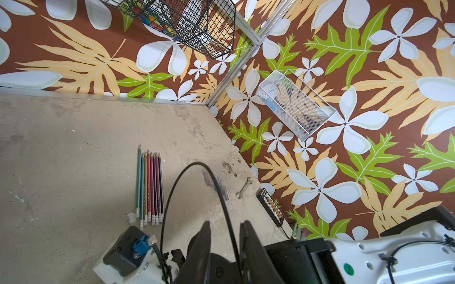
| the coloured pencils at pixel (149, 187) separation from fingertips (centimetres) | 36.1 |
